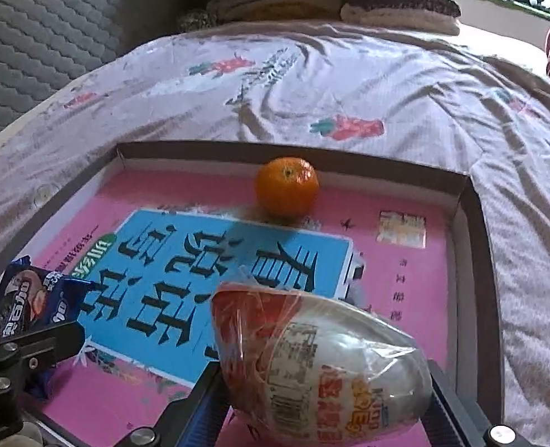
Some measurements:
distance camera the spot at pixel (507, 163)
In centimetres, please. Around 26.6 centimetres
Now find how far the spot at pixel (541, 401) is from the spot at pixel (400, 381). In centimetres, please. Around 10.0 centimetres
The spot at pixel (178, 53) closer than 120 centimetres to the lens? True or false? True
